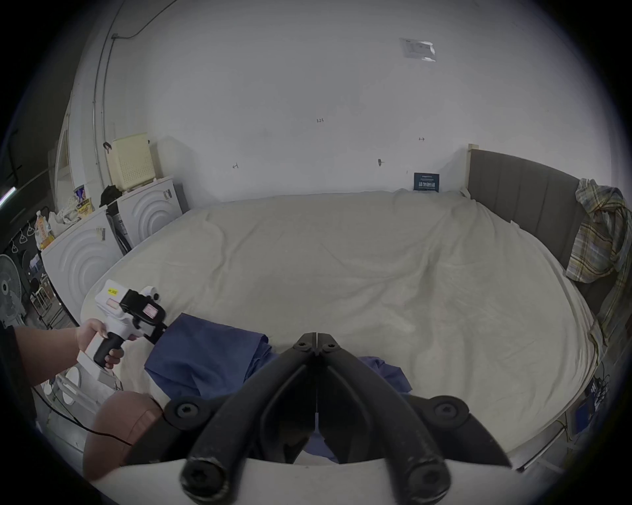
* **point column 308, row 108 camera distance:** 91.8 centimetres
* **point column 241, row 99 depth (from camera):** 92.0 centimetres
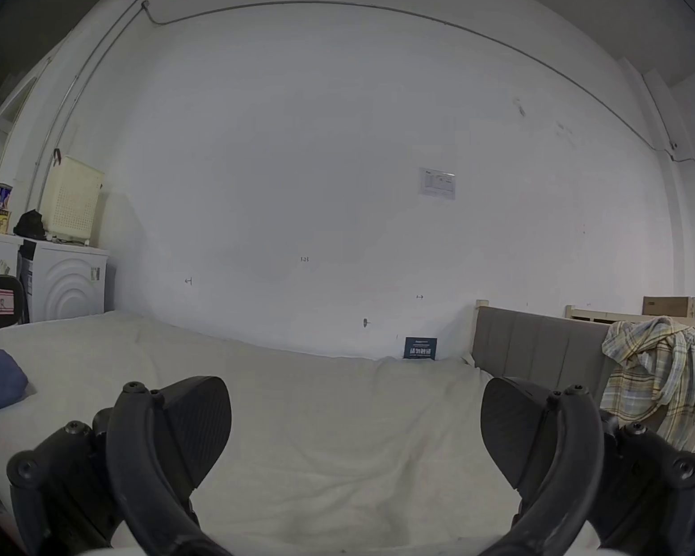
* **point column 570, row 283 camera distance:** 134.6 centimetres
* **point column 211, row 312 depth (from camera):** 125.0 centimetres
